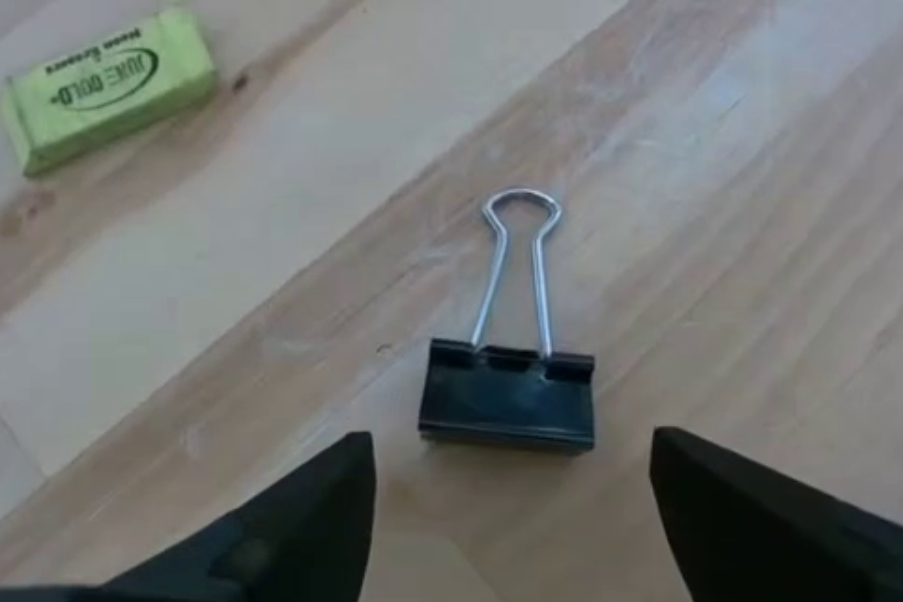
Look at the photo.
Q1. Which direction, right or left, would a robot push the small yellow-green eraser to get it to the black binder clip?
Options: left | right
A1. right

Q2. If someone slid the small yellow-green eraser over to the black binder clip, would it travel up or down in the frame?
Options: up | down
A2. down

